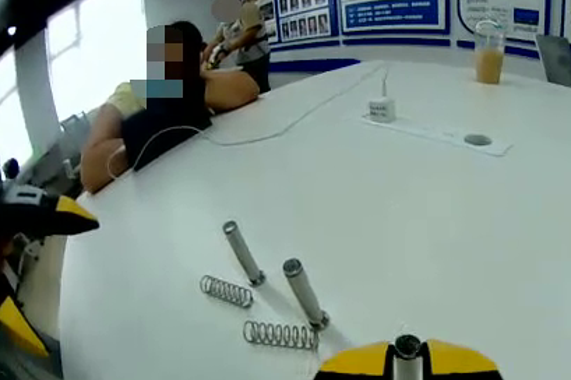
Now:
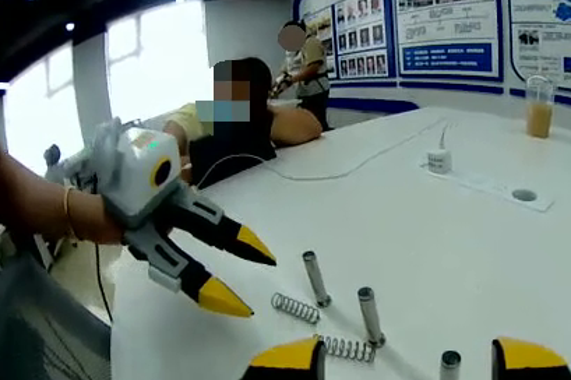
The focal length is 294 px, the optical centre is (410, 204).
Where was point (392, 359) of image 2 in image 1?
[337, 343]
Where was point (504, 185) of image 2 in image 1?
[454, 130]
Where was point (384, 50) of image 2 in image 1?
[326, 10]
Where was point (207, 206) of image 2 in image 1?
moved
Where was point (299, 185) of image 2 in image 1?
[233, 150]
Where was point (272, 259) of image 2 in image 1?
moved
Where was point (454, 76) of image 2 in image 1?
[399, 30]
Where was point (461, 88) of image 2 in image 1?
[406, 42]
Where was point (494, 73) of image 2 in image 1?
[441, 25]
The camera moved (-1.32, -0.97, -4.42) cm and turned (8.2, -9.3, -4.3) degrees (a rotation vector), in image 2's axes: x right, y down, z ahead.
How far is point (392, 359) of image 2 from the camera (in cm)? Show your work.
In image 1: (337, 343)
Lens distortion: too large to triangulate
Depth by eye ≈ 20.6 cm
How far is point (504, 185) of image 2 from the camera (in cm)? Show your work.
In image 1: (454, 130)
Lens distortion: small
With the camera's turn undone = (454, 130) rotated by (-8.2, 9.3, 4.3) degrees = (507, 177)
Disparity in y = 177 - 185 = -8 px, too small to triangulate
Depth by eye ≈ 48.1 cm
